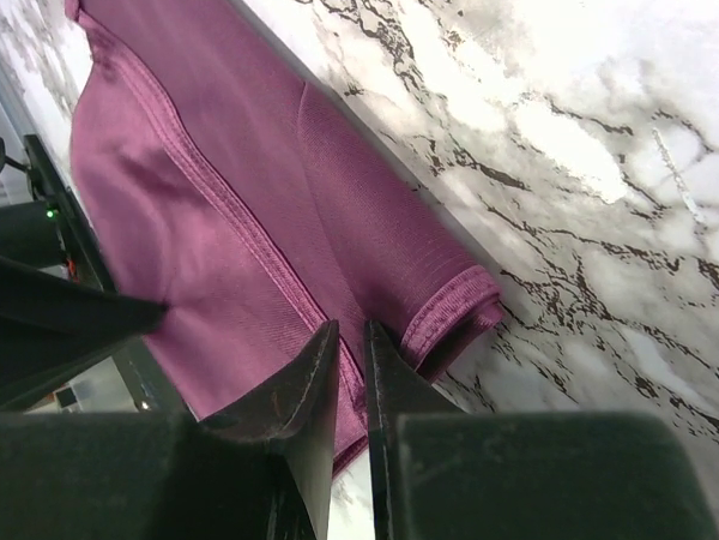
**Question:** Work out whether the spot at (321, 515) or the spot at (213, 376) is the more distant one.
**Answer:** The spot at (213, 376) is farther.

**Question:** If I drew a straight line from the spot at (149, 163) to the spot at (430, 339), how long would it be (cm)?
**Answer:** It's about 18.6 cm.

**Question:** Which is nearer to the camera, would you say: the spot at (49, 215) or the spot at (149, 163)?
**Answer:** The spot at (149, 163) is in front.

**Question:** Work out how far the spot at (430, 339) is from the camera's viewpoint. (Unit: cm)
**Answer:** 12.1 cm, roughly.

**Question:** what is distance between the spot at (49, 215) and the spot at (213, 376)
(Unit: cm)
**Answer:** Close to 30.2 cm.

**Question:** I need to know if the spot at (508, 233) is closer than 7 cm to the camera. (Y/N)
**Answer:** N

